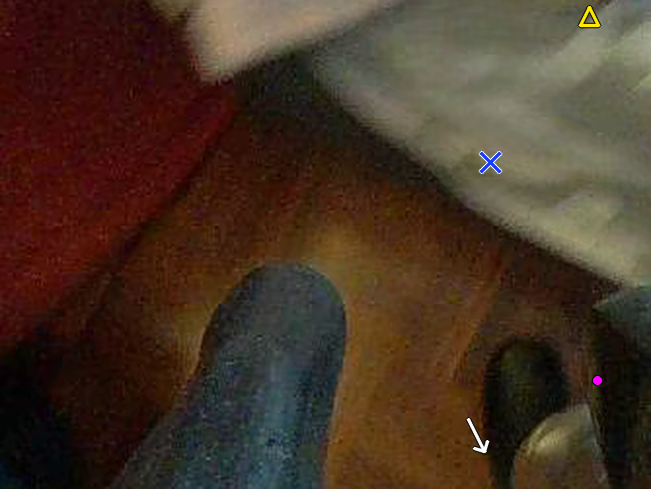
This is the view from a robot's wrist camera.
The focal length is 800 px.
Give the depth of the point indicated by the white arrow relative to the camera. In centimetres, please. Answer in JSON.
{"value_cm": 63.6}
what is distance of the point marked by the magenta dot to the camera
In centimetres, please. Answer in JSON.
{"value_cm": 9.9}
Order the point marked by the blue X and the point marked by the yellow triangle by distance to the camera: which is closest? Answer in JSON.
{"value": "point marked by the yellow triangle"}
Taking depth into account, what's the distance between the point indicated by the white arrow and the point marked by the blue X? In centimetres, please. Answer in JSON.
{"value_cm": 31.6}
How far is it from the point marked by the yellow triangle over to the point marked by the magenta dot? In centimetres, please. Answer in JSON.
{"value_cm": 19.7}
